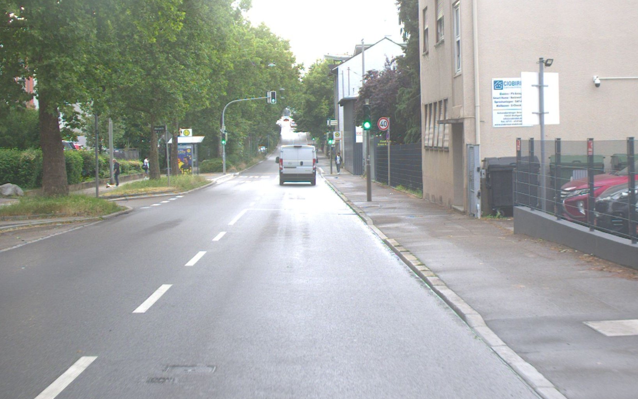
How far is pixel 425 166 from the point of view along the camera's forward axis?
49.4 meters

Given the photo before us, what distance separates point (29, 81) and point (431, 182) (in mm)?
16601

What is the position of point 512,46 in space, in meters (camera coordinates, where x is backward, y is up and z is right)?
(-32.95, 3.75, 4.77)

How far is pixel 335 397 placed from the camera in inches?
355

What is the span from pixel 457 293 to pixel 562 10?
19.1 metres

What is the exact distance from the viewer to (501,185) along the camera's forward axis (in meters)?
32.2

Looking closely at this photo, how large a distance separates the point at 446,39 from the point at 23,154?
26.9m

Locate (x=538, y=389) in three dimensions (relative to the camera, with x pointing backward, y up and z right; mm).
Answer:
(-9081, -1276, 1486)

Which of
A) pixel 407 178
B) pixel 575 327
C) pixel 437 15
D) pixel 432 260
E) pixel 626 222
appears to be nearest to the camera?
pixel 575 327

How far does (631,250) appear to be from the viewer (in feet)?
56.5

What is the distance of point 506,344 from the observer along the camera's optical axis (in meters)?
11.3

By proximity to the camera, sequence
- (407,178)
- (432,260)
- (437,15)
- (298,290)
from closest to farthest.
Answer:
(298,290) → (432,260) → (437,15) → (407,178)

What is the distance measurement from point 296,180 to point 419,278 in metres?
56.1

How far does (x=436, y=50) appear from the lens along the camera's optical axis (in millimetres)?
43612

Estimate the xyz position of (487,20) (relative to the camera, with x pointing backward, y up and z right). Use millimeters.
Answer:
(-32836, 4382, 4142)

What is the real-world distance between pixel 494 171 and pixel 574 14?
181 inches

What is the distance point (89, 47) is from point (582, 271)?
1979cm

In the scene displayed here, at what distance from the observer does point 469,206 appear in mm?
35087

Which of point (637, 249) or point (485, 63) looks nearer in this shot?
point (637, 249)

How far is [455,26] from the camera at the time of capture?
38985 mm

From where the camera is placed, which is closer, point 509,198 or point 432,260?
point 432,260

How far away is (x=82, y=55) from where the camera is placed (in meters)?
34.0
